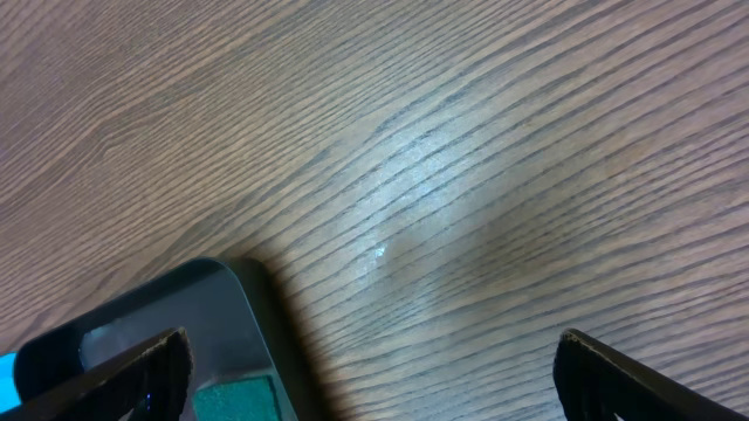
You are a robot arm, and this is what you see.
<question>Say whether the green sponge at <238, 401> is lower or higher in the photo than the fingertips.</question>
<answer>lower</answer>
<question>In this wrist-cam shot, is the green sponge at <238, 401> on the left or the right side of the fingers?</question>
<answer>left</answer>
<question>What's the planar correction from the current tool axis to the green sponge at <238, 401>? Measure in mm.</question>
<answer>left by 87, then down by 144</answer>
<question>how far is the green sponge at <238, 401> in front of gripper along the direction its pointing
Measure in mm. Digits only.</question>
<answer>98</answer>
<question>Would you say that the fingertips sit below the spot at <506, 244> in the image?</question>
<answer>yes</answer>
